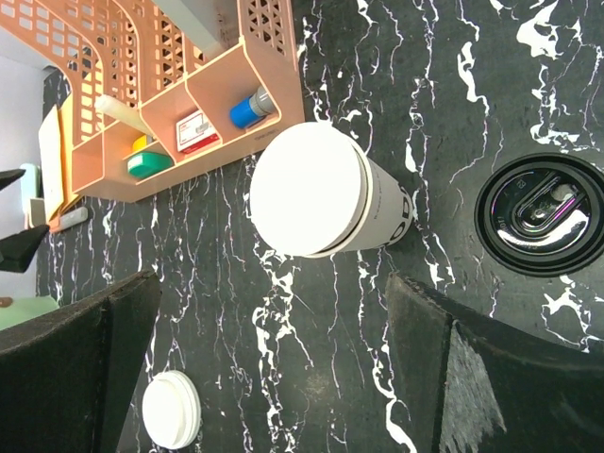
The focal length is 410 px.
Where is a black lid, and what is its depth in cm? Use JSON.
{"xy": [547, 203], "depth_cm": 28.1}
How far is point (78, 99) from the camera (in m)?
0.575
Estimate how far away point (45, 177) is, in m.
0.791
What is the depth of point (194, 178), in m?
0.532
